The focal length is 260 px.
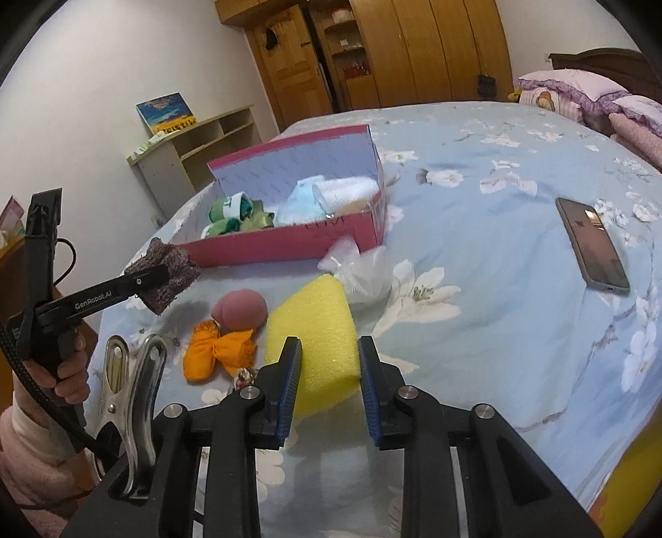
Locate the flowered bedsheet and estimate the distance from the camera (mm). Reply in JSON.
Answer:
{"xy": [476, 249], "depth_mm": 211}

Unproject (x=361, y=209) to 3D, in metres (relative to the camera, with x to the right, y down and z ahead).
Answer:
(0.030, -0.059, 0.248)

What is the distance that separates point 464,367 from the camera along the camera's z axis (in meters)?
0.136

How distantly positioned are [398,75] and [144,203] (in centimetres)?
263.9

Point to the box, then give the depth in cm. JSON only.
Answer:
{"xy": [289, 245], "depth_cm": 26.1}

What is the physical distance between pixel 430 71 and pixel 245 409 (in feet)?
10.020

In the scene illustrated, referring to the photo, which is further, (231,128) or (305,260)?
(231,128)

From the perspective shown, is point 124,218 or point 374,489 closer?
point 374,489

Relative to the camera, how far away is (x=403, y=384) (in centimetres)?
7.9

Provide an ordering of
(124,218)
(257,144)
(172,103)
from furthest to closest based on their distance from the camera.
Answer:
(257,144) > (172,103) > (124,218)

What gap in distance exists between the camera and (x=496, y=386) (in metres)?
0.120

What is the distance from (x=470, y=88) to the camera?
1.944 meters

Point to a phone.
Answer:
[591, 245]

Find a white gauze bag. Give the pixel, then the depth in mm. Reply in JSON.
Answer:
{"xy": [364, 270], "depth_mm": 194}

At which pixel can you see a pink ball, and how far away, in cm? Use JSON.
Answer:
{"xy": [239, 311], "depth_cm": 20.7}

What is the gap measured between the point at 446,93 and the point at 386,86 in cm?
65.8

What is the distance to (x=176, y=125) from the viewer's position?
4.701 feet

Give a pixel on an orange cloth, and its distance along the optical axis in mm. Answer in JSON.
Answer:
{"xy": [218, 349], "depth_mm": 186}

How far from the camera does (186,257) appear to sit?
0.224 m

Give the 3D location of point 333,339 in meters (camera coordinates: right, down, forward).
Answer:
(0.001, 0.034, 0.119)

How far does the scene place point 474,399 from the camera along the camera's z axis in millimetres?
119

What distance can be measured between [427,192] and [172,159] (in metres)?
1.451

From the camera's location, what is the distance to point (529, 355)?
0.128 meters
